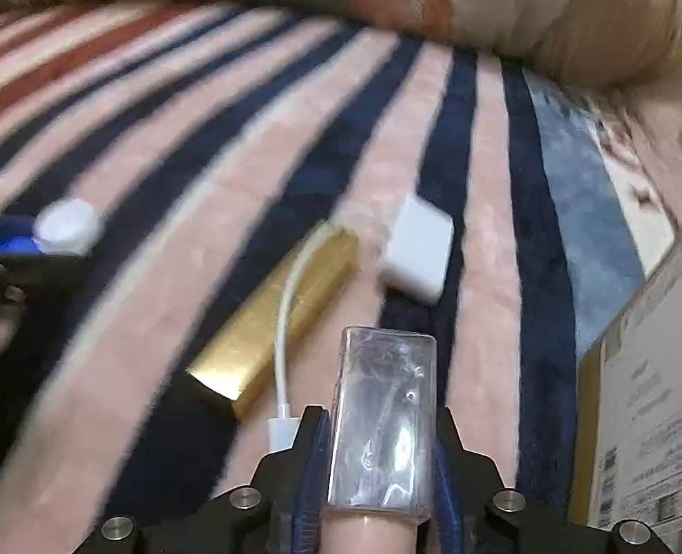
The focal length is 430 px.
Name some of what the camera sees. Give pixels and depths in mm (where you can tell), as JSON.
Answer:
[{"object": "clear spray bottle", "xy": [381, 428]}, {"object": "gold bar-shaped box", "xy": [251, 338], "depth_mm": 141}]

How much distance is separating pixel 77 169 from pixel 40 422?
5.93 inches

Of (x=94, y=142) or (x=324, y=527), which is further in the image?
(x=94, y=142)

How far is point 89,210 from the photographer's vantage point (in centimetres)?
16.4

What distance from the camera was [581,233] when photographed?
243 millimetres

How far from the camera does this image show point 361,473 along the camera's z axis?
98 millimetres

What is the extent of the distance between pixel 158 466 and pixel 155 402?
23 millimetres

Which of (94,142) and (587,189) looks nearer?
(94,142)

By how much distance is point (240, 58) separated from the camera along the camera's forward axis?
1.113 feet

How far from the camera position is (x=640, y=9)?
33.3cm

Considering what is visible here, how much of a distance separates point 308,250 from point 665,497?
14.8 cm

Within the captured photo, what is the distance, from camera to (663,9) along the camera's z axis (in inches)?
12.52

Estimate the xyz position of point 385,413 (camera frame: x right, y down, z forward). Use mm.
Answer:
(12, 36, 109)

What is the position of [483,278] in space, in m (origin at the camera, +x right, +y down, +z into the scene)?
(0.070, 0.000, 0.200)

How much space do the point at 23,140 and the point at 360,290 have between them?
253mm

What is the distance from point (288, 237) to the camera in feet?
0.643

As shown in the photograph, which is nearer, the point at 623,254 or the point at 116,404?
the point at 116,404

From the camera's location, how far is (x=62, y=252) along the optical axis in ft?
0.488
